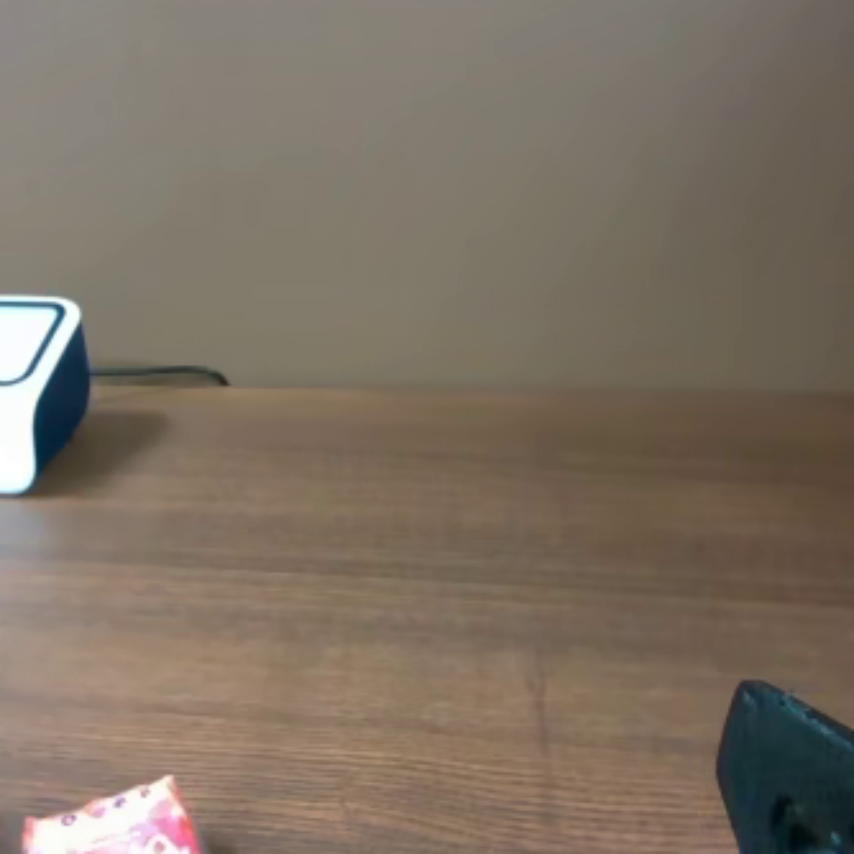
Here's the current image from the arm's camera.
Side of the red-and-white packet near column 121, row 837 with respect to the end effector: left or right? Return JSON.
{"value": "left"}
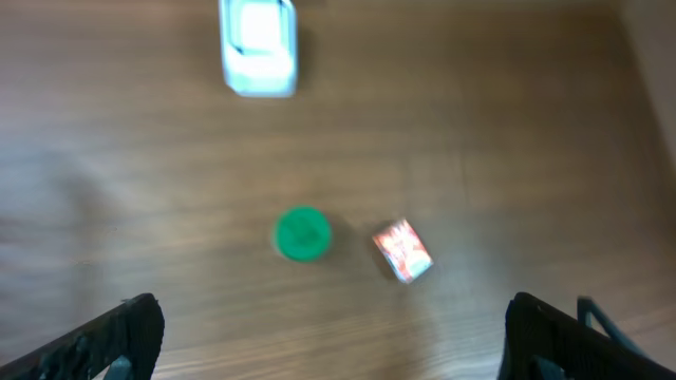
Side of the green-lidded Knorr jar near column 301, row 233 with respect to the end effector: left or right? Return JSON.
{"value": "left"}
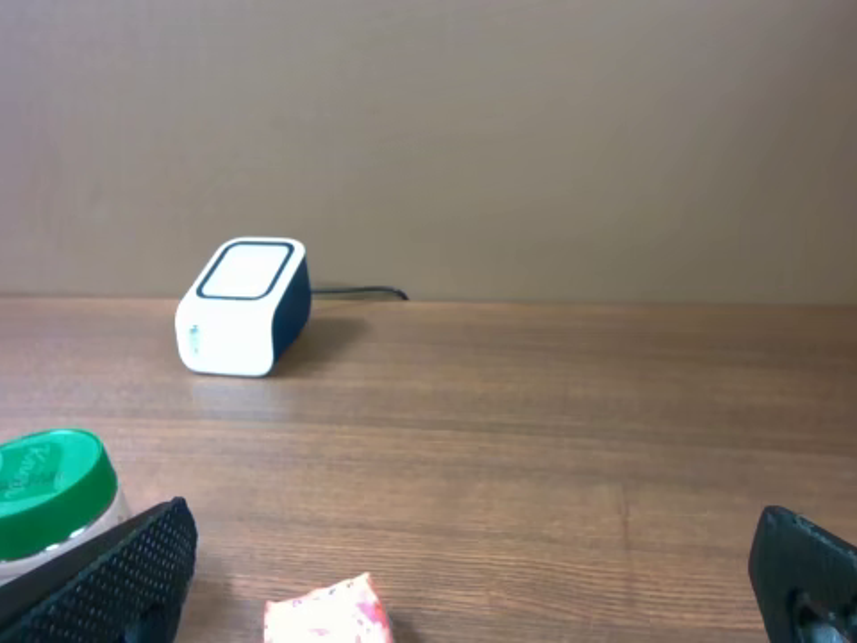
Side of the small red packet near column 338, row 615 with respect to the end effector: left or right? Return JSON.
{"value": "left"}
